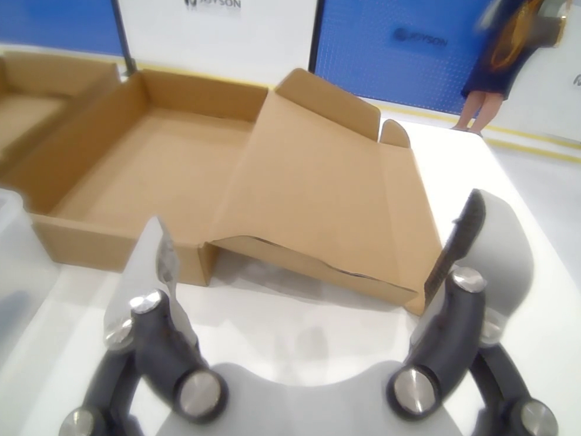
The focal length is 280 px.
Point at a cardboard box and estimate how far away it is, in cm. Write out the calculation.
Position in the image: (291, 177)
Endpoints: (36, 147), (427, 200)
Span in pixels = sqrt((427 - 36)^2 + (200 - 147)^2) = 395 px
Real span ≈ 49.2 cm
Distance from the camera = focal length * real span / span in pixels = 280 * 49.2 / 395 = 34.9 cm
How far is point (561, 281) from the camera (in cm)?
35.3
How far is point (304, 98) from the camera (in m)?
0.459
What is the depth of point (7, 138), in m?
0.384
